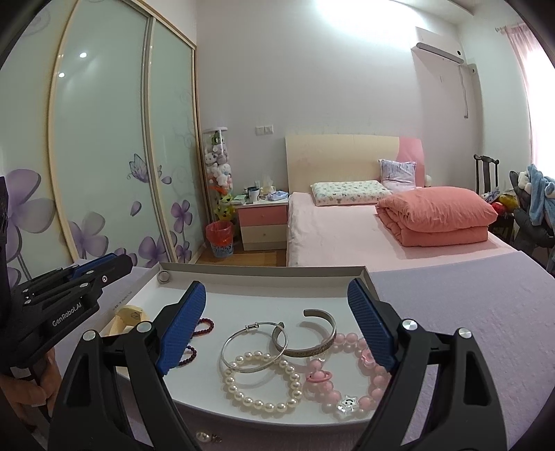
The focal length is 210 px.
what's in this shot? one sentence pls A black gripper is over a shallow white tray of bracelets and bangles, with a pink bed, a nightstand and a flower-patterned wardrobe in the room behind.
How far into the scene is the silver cuff at <308, 338>, counting from the camera, in centimeters? A rough figure will do. Spell it out. twenty-one centimetres
Is pixel <349, 278> farther from the camera than the pink bed at <347, 235>, or is it the other way around? the pink bed at <347, 235>
Would you say pixel <338, 312> is behind the point at <104, 156>, depth-wise, from the camera's view? no
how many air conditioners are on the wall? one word One
If you stretched a string from the silver cuff at <308, 338> straight to the pink bed at <347, 235>, how long would it be, in centimeters? A rough figure will do. Spell it out. one hundred two centimetres
